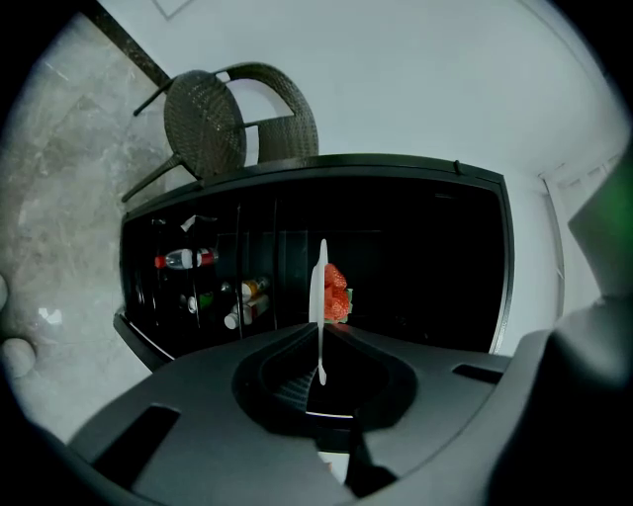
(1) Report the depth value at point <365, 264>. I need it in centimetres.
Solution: Roughly 42.9 centimetres
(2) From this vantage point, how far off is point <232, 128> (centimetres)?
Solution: Roughly 43.7 centimetres
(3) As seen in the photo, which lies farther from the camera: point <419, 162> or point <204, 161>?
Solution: Point <204, 161>
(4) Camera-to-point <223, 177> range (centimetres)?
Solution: Roughly 19.6 centimetres
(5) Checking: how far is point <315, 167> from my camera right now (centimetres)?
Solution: Roughly 17.3 centimetres
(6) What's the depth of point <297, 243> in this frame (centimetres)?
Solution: Roughly 44.8 centimetres
